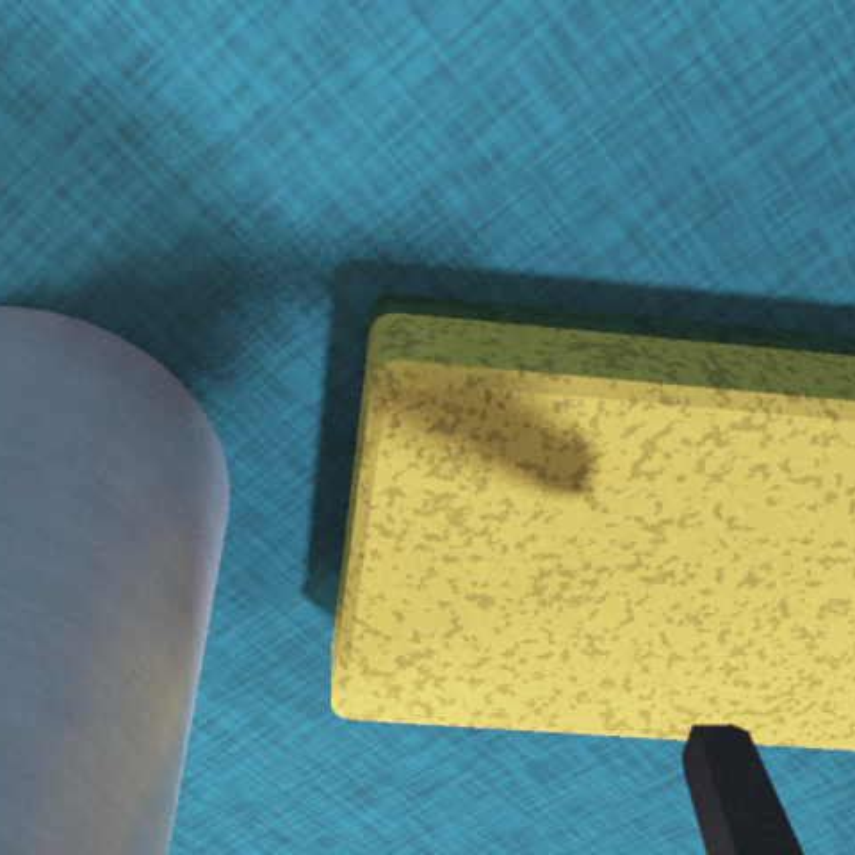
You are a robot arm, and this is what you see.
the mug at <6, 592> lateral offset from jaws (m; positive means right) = -0.037
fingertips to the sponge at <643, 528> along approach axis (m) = 0.038
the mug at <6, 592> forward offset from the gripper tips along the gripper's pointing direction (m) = 0.006
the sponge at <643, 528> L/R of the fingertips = right
